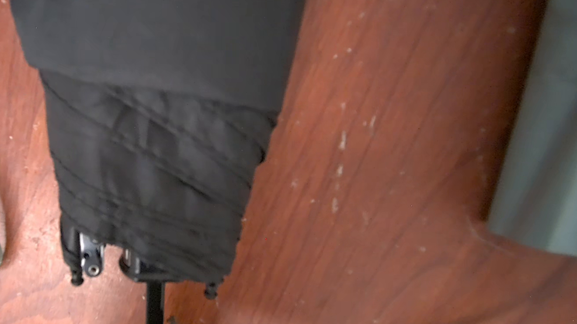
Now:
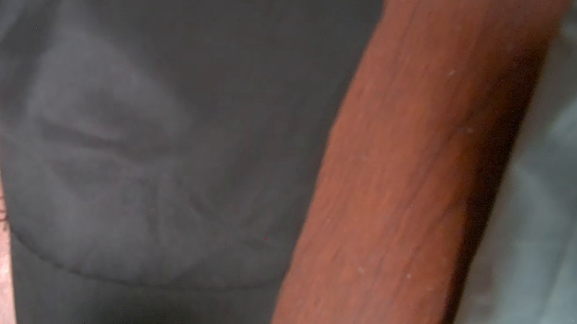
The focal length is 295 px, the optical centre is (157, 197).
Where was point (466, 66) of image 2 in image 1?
out of view
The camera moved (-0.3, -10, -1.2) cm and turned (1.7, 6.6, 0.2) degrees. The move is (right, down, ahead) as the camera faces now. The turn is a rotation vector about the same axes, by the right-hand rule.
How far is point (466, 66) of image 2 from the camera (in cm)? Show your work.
Same point in image 1: out of view, so can't triangulate
Estimated depth ~ 8.2 cm
